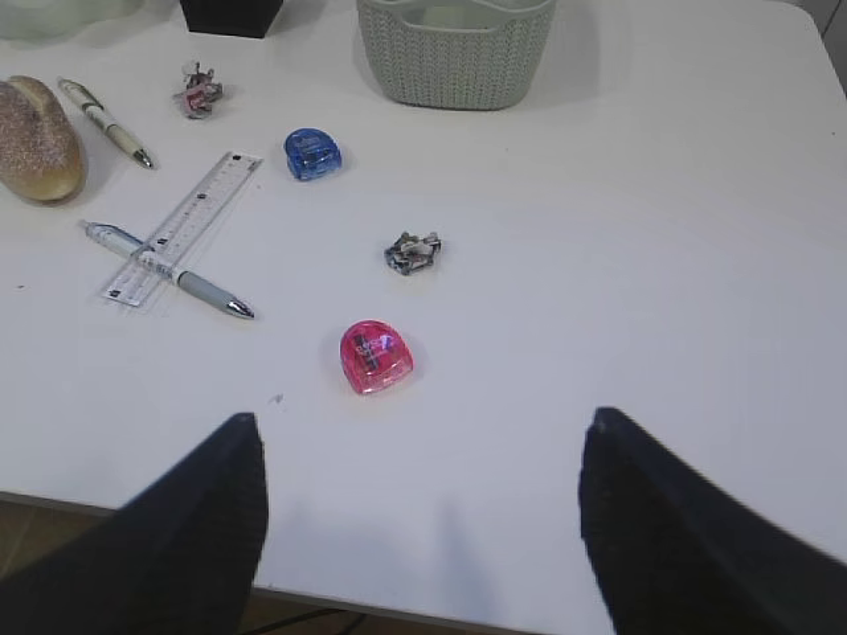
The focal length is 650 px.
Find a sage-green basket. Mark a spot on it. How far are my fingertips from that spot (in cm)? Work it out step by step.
Where the fingertips would meet: at (419, 428), depth ~ 12.1 cm
Sage-green basket: at (440, 53), depth ~ 48.1 cm
Forward = object depth - fingertip depth = 48.1 - 12.1 = 36.0 cm
Right of the fingertips ~ 1.2 cm
Down from the fingertips ~ -20.2 cm
Total distance = sqrt(forward**2 + right**2 + down**2) = sqrt(36.0**2 + 1.2**2 + (-20.2)**2) = 41.3 cm
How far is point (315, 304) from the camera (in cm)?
40.5
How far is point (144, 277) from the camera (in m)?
0.417
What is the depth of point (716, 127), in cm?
51.2
